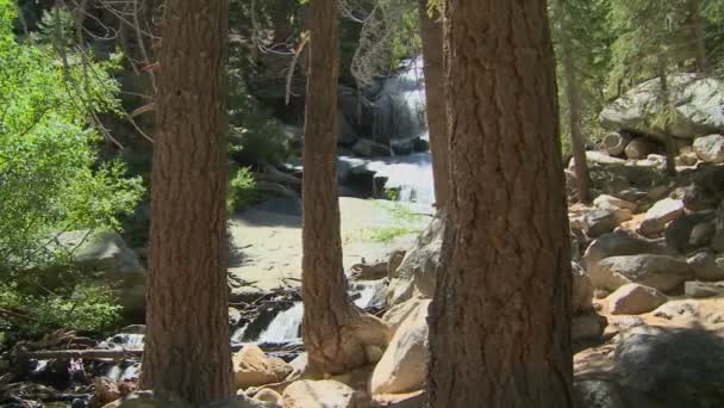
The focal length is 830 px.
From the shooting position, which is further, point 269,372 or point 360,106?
point 360,106

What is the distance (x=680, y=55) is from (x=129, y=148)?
12980 millimetres

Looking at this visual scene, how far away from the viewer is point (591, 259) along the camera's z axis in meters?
10.0

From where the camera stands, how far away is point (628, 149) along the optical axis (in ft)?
69.7

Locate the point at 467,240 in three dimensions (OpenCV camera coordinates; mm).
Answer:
(468, 161, 3701)

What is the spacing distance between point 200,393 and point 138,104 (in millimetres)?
16799

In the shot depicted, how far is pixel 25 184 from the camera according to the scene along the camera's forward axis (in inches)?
418

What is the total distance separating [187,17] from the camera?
6121 mm

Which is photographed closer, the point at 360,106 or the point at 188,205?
the point at 188,205

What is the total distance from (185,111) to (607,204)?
37.5 feet

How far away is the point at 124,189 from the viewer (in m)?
13.5

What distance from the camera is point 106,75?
43.9 feet

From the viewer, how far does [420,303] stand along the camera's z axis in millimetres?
8391

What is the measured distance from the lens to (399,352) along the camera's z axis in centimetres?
731

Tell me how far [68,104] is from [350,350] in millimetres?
6181

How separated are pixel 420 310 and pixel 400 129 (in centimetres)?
2256

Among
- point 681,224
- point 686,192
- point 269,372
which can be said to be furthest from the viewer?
point 686,192

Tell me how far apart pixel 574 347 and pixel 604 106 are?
15444 millimetres

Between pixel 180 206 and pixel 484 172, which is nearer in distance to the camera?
pixel 484 172

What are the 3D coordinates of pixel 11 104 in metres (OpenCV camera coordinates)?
(-4.71, -1.34, 11.20)

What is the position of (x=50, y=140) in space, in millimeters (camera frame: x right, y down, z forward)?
(-4159, -851, 11141)

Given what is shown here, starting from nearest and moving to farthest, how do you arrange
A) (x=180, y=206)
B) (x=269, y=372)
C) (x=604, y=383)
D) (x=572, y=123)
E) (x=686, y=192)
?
(x=604, y=383) < (x=180, y=206) < (x=269, y=372) < (x=686, y=192) < (x=572, y=123)

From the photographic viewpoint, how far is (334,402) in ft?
23.4
